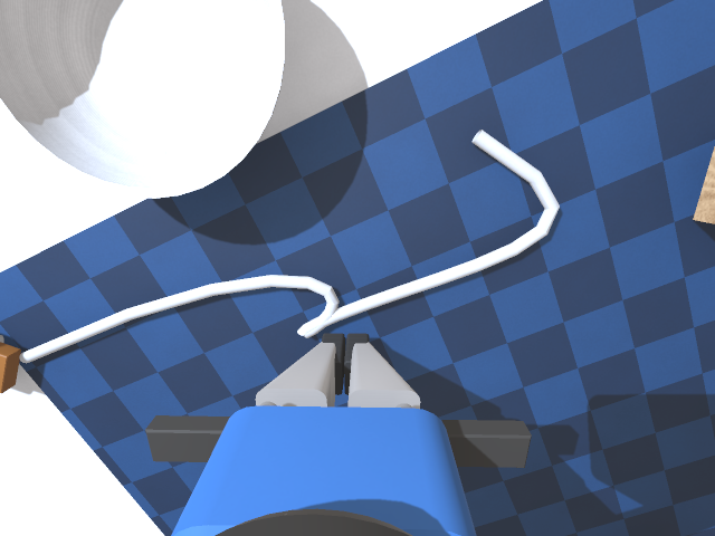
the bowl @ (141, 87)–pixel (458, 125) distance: 4.0 inches
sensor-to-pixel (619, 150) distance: 4.7 inches
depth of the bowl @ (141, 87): 4.4 inches
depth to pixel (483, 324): 5.5 inches
